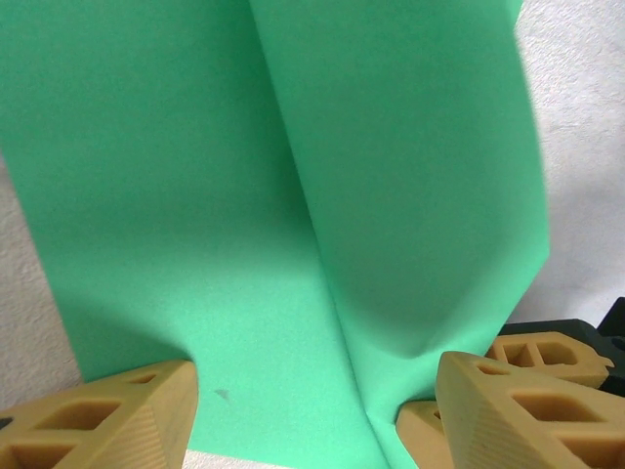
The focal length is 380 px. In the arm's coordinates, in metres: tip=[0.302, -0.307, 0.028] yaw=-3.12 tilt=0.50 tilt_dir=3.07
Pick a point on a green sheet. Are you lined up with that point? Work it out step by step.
Green sheet: pixel (177, 144)
Where the gripper would land: (294, 345)
Gap right in the picture ≈ -0.021 m
Gap up in the picture ≈ 0.056 m
Picture right, in the arm's axes = (cos(yaw), sin(yaw)) = (cos(-3.12), sin(-3.12)) = (-1.000, -0.022)
Picture up, in the arm's axes = (-sin(yaw), cos(yaw)) = (0.022, -1.000)
Move = gap right × picture right + gap up × picture up = -0.021 × (-1.000, -0.022) + 0.056 × (0.022, -1.000) = (0.022, -0.056) m
Goal = tip + move = (0.302, -0.307) + (0.022, -0.056) = (0.324, -0.363) m
Length of the move = √(0.022² + (-0.056)²) = 0.060 m
Lined up (within 0.02 m)? 0.060 ≥ 0.02, so no
